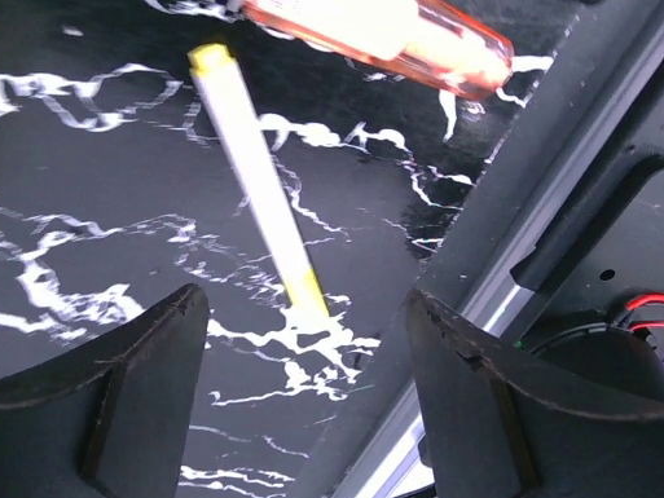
camera to the spot at (x=606, y=97) distance pls
Around 18.7 cm.
How far is the spot at (x=175, y=175) from where the picture was taken?
18.2 cm, roughly.
What's the as-the-crow-flies distance from the spot at (x=606, y=97) to the spot at (x=58, y=452)?
I'd say 20.2 cm.
Along the viewing direction, how far away is the spot at (x=311, y=131)?
17.6 cm or so.
How far does the spot at (x=250, y=177) sit from the spot at (x=311, y=131)?
That's roughly 2.8 cm.
Estimate depth: the spot at (x=554, y=476).
Looks like 6.3 cm.
